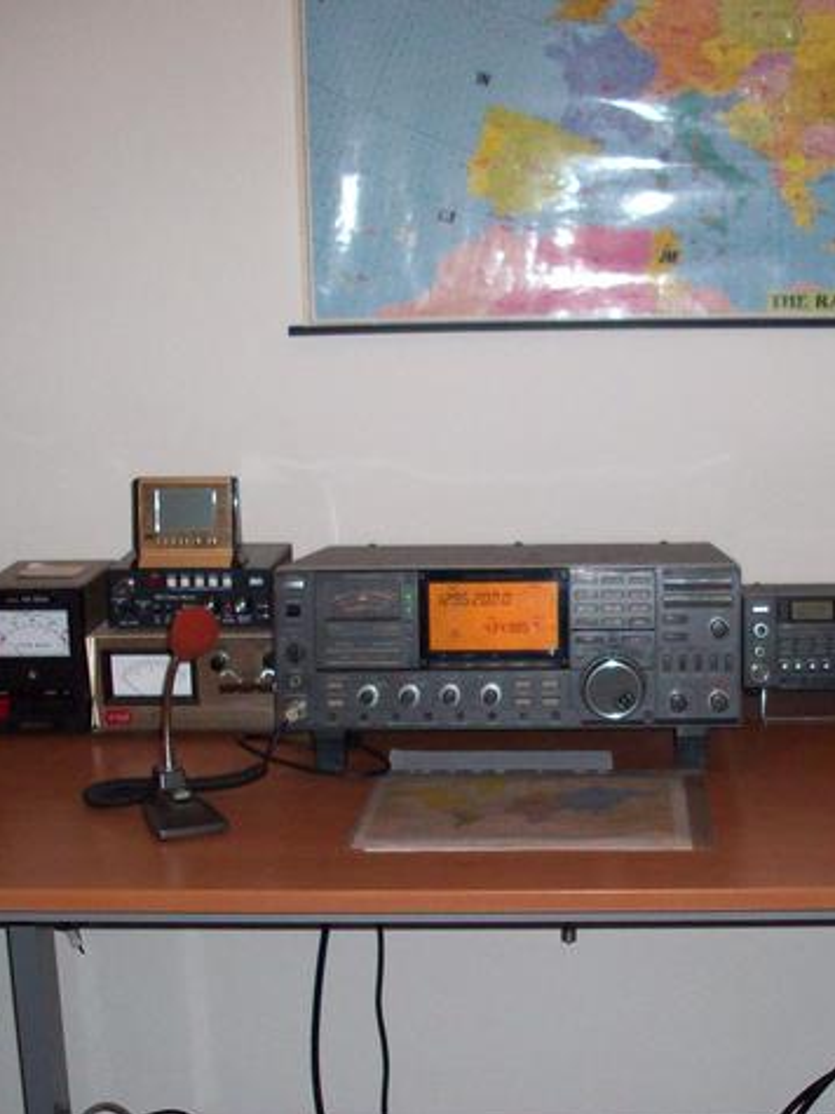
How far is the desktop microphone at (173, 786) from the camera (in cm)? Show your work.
Opposite edges: (176, 613), (187, 840)
Real size across the view ≈ 19.2 cm
Apparent size = √((187 - 176)² + (840 - 613)²) = 227 px
Focal length ≈ 2010 px
Distance from the camera = focal length × real size / apparent size = 2010 × 19.2 / 227 = 170.0 cm
